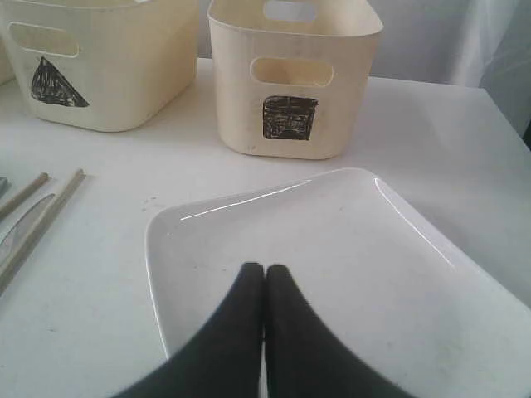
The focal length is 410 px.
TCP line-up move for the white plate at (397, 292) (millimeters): right by 105 and down by 119
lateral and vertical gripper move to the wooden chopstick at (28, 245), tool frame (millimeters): left by 193 and down by 96
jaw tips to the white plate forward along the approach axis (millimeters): 167
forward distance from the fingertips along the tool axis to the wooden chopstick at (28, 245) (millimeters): 204
